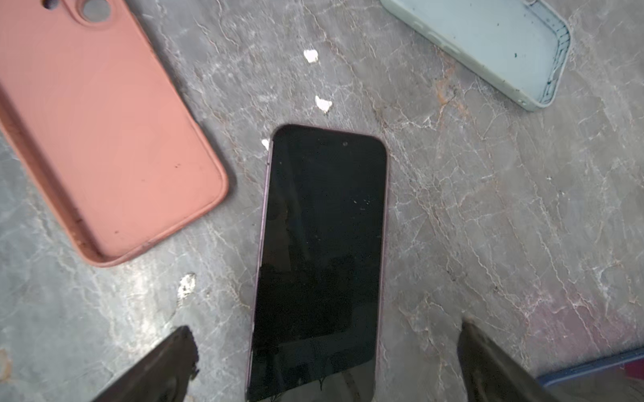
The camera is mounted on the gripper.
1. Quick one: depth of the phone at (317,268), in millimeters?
160 mm
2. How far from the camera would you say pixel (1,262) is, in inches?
5 in
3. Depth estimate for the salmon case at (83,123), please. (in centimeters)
14 cm
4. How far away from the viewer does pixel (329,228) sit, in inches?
6 in
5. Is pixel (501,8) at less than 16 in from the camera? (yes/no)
yes
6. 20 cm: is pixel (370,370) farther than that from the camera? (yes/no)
no
